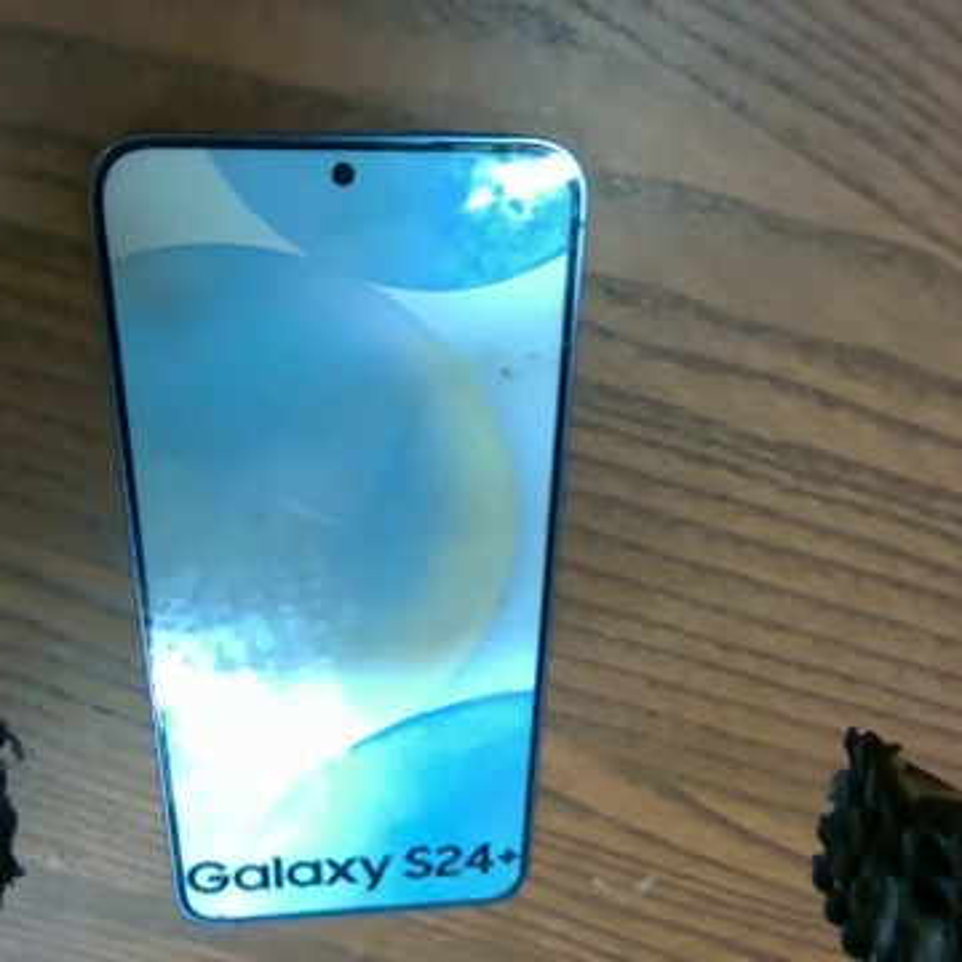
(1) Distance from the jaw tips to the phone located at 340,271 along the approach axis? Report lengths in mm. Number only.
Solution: 66
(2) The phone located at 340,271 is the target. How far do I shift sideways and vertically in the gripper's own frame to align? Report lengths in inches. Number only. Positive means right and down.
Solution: -0.5, -1.7
